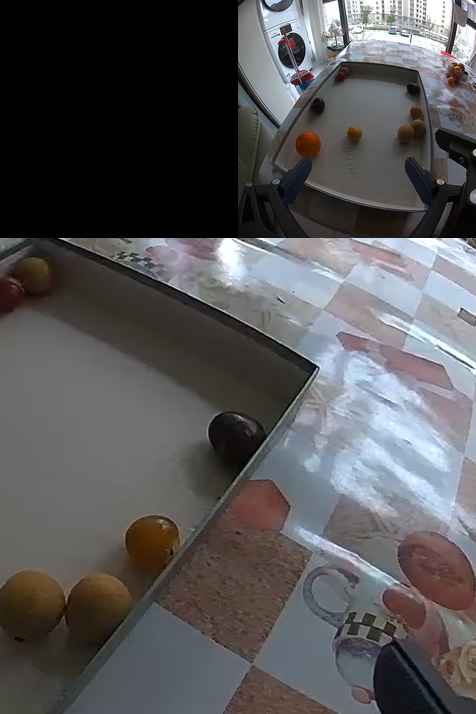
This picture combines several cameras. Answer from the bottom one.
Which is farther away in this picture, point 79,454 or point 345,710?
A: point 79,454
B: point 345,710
A
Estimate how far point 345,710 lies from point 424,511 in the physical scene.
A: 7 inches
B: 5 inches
B
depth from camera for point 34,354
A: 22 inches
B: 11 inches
B
